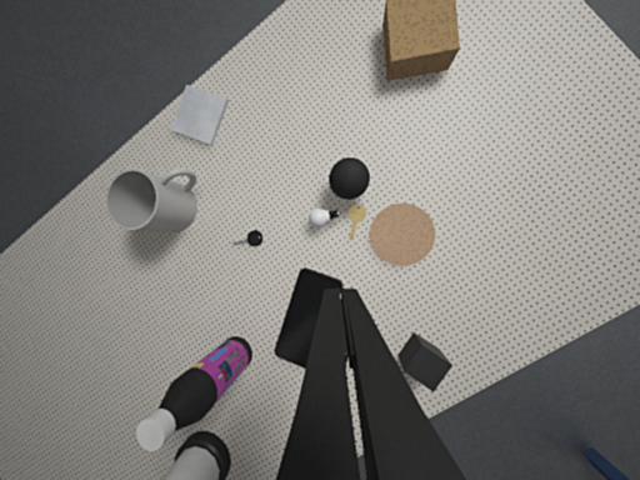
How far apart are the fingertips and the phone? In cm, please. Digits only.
24.3
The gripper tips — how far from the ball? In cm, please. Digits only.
20.0
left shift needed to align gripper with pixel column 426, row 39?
Nope
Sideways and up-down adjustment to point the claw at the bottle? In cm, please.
14.6 to the left; 18.8 down
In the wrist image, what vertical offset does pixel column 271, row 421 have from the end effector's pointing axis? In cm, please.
34.7 down
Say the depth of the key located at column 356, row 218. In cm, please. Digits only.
32.9
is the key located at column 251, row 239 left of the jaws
Yep
